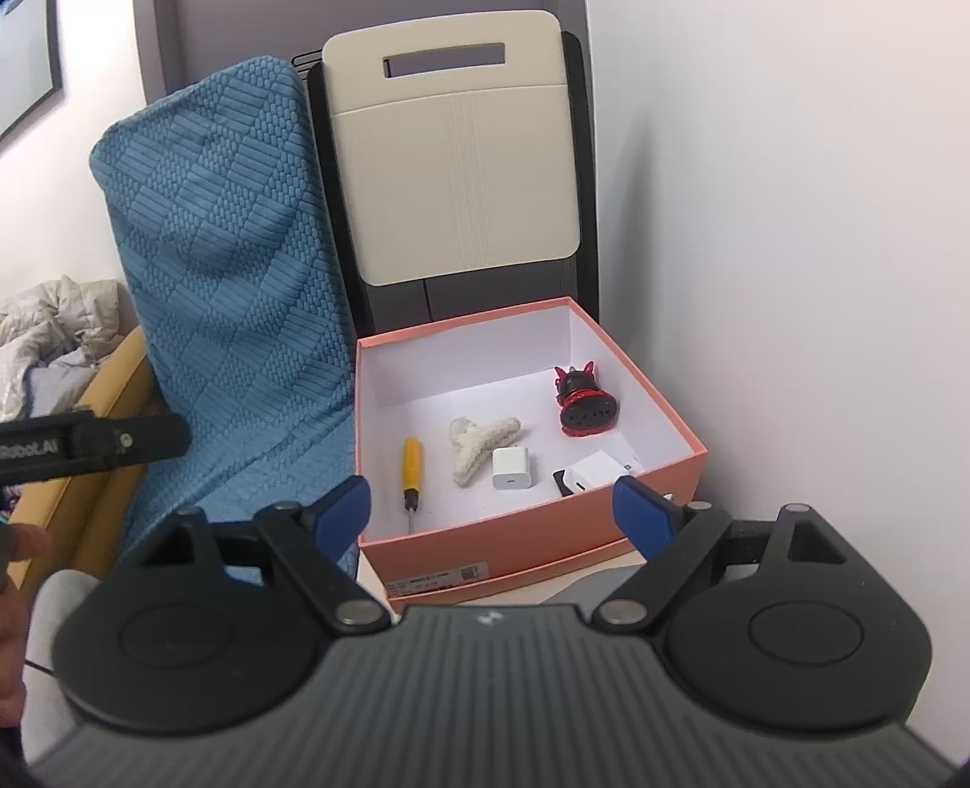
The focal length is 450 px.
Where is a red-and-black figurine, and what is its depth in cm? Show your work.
Location: (584, 404)
Opposite edges: (581, 368), (593, 434)
Span in pixels = sqrt((593 - 581)**2 + (434 - 368)**2) = 67 px
Actual span ~ 7.8 cm
Depth = focal length * actual span / span in pixels = 450 * 7.8 / 67 = 52.4 cm
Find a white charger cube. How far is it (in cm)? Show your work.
Location: (510, 468)
Opposite edges: (509, 447), (513, 489)
Span in pixels = sqrt((513 - 509)**2 + (489 - 447)**2) = 42 px
Actual span ~ 4.7 cm
Depth = focal length * actual span / span in pixels = 450 * 4.7 / 42 = 50.4 cm
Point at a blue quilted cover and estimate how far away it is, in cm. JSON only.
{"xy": [224, 291], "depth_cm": 50.8}
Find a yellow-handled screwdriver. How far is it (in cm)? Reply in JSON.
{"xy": [413, 468], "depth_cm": 48.3}
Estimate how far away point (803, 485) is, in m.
0.41
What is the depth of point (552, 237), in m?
0.53
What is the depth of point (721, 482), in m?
0.57
